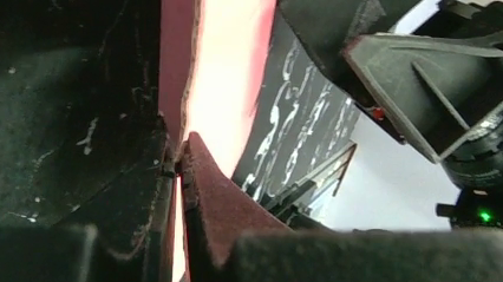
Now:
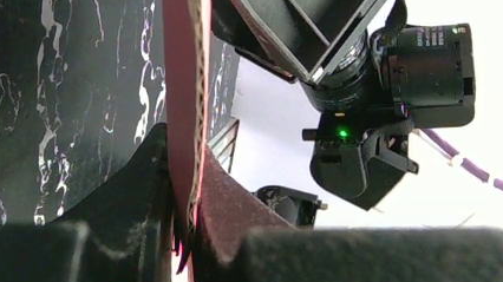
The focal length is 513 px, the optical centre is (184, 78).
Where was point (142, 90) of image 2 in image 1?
[274, 109]
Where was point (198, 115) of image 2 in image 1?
moved
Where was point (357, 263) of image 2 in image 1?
on the gripper
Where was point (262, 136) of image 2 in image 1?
[378, 168]
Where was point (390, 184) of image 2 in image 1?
out of view
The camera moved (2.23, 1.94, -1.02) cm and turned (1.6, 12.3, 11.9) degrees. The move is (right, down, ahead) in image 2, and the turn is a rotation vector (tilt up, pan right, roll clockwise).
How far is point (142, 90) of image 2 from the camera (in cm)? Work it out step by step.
Same point in image 1: (274, 109)
Lens distortion: small
Without the rotation = (274, 109) rotated by (-1.6, -12.3, -11.9) degrees = (170, 115)
Parallax in x = 170 - 142 = 28 px
Pixels from centre = 170 - 184 = -14 px
Depth = (focal length * move right - pixels from centre * move ahead) / parallax = (513 * 2.23 - (-14) * (-1.02)) / 28 = (1143.99 - 14.28) / 28 = 1129.71 / 28 = 40.3 cm
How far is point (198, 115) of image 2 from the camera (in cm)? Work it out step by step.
Same point in image 1: it moved, so can't triangulate
Depth by eye ≈ 9.1 cm
